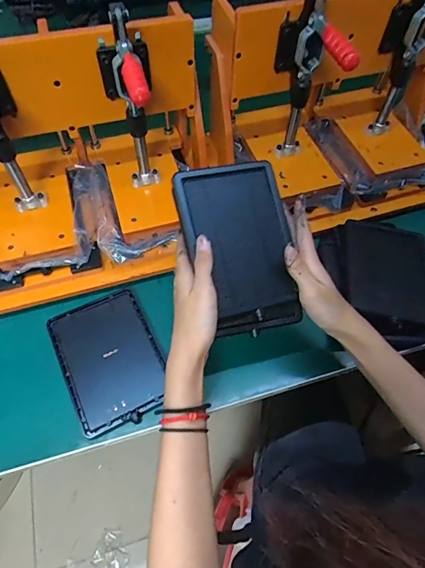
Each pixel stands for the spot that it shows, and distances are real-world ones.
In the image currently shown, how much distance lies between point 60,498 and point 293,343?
868 mm

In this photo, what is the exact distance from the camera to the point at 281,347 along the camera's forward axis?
20.01 inches

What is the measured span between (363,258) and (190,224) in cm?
27.8

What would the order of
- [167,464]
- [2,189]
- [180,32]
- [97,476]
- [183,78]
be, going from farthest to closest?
1. [97,476]
2. [2,189]
3. [183,78]
4. [180,32]
5. [167,464]

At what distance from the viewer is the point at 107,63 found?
0.43 m

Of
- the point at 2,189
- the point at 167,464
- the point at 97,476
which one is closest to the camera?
the point at 167,464

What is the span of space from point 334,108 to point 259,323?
0.43 meters

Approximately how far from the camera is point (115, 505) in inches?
40.65

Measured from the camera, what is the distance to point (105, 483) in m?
1.04

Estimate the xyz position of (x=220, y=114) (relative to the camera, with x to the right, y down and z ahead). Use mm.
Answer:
(12, -247, 563)

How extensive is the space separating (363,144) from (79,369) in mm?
514

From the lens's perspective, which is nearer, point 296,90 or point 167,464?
point 167,464

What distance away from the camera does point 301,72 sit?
0.48 meters

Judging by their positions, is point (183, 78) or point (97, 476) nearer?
point (183, 78)

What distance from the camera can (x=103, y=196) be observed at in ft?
1.82

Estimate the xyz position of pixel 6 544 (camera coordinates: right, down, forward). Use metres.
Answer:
(-0.526, 0.663, 0.988)

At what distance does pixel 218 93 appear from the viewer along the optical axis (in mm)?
547

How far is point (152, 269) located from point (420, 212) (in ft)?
1.36

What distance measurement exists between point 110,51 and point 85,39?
0.089ft

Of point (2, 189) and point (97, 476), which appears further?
point (97, 476)

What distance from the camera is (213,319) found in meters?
0.37

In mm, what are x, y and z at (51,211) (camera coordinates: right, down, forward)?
(-220, -99, 529)

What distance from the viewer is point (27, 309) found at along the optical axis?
0.52 meters
